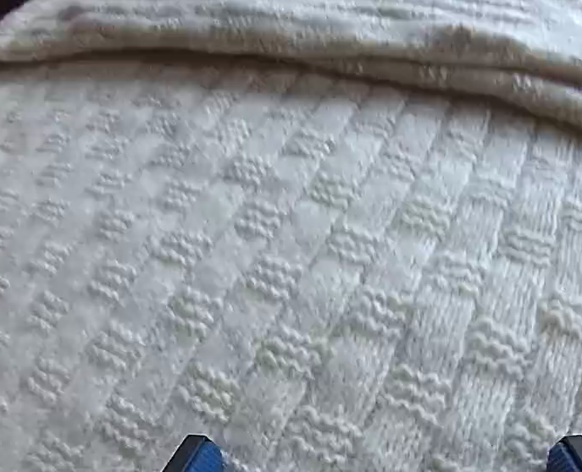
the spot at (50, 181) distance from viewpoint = 196mm
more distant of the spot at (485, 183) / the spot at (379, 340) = the spot at (485, 183)
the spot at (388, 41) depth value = 197mm
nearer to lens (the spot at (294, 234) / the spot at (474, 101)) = the spot at (294, 234)
